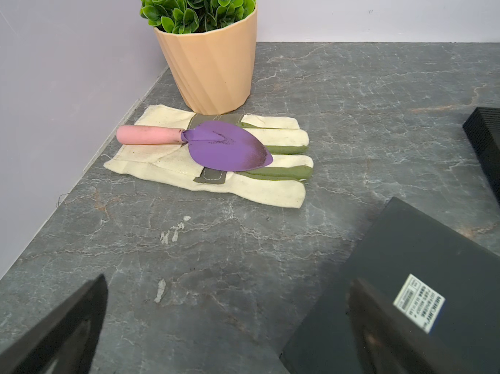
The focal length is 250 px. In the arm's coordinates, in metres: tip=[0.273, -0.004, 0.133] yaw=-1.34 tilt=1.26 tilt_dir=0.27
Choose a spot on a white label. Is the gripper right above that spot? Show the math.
White label: pixel (416, 299)
Where the gripper would land: (237, 357)
Error right in the image ~ 0.127 m
Error up in the image ~ 0.024 m
Image right, in the arm's axes = (cos(yaw), sin(yaw)) = (cos(-1.34), sin(-1.34)) = (0.229, -0.973)
Image up, in the arm's axes = (-sin(yaw), cos(yaw)) = (0.973, 0.229)
Move = error right * image right + error up * image up = 0.127 * (0.229, -0.973) + 0.024 * (0.973, 0.229) = (0.052, -0.118) m
Goal = tip + move = (0.273, -0.004) + (0.052, -0.118) = (0.325, -0.122) m
Length of the move = sqrt(0.052**2 + (-0.118)**2) = 0.129 m
Lined up (within 0.02 m)? 0.129 >= 0.02, so no
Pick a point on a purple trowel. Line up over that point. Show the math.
Purple trowel: pixel (226, 146)
Where the gripper would land: (237, 357)
Error right in the image ~ 0.000 m
Error up in the image ~ 0.182 m
Image right, in the arm's axes = (cos(yaw), sin(yaw)) = (cos(-1.34), sin(-1.34)) = (0.229, -0.973)
Image up, in the arm's axes = (-sin(yaw), cos(yaw)) = (0.973, 0.229)
Move = error right * image right + error up * image up = 0.000 * (0.229, -0.973) + 0.182 * (0.973, 0.229) = (0.177, 0.042) m
Goal = tip + move = (0.273, -0.004) + (0.177, 0.042) = (0.450, 0.038) m
Length of the move = sqrt(0.177**2 + 0.042**2) = 0.182 m
Lined up before the move (within 0.02 m)? 0.182 >= 0.02, so no
